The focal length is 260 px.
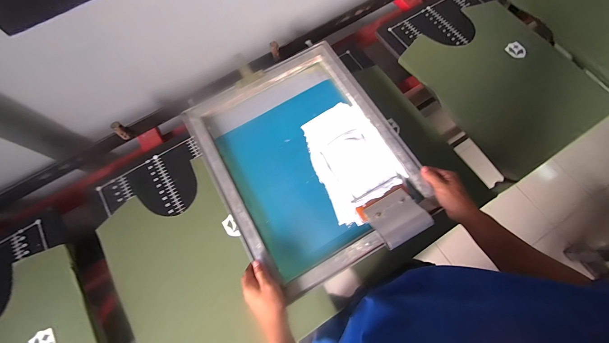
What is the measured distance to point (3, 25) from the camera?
46.9cm

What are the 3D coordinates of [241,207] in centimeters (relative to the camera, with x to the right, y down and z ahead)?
(-13.9, 7.8, 56.9)

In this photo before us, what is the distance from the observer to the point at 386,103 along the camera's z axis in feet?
2.496

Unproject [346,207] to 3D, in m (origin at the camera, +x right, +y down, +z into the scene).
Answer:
(0.093, 0.081, 0.579)

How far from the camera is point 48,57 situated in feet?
2.021

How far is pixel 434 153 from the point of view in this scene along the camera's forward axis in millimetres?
727

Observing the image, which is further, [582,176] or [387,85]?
[582,176]

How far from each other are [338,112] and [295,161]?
0.170m

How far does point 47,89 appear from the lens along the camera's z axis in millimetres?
638

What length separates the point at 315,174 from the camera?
0.609 metres

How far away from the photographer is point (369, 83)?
76.7 centimetres

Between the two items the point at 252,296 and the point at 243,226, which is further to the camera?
the point at 243,226

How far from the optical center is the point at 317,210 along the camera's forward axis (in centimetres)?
58.7

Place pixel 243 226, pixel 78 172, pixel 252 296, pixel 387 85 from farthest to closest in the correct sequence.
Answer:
pixel 78 172 → pixel 387 85 → pixel 243 226 → pixel 252 296

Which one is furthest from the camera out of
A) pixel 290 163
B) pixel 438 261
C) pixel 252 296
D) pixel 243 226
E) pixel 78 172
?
pixel 438 261

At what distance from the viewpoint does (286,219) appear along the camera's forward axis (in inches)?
22.99

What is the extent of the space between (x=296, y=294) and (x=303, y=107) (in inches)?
17.46

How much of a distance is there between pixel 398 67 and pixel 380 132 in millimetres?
321

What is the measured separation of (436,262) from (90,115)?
152.9 cm

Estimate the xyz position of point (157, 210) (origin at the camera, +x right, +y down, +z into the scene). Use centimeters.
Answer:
(-36.9, 9.8, 65.3)

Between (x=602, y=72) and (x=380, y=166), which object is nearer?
(x=380, y=166)

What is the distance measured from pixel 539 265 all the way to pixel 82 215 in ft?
3.370

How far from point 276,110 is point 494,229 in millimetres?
540
